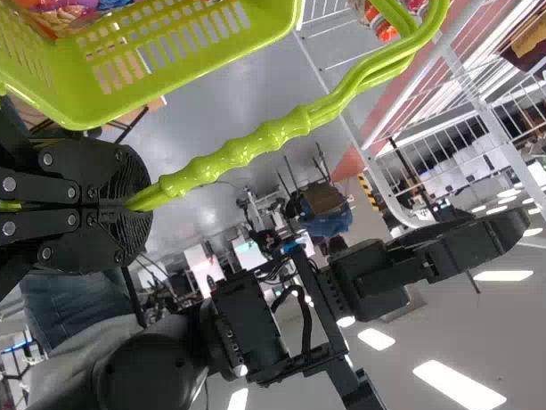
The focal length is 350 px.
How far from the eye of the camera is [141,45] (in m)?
0.332

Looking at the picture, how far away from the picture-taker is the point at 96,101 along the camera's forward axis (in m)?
0.316

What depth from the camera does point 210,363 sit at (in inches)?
11.31

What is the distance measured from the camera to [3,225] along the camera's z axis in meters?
0.111

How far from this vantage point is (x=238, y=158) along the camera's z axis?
17.5cm

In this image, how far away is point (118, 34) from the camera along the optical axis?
1.081 feet

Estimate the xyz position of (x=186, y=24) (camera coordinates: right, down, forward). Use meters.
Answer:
(-0.082, -0.172, 0.331)

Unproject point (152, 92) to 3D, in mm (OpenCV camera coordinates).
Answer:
(-108, -101, 311)

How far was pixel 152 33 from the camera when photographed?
0.333m

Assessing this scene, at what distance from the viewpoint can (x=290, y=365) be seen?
11.37 inches
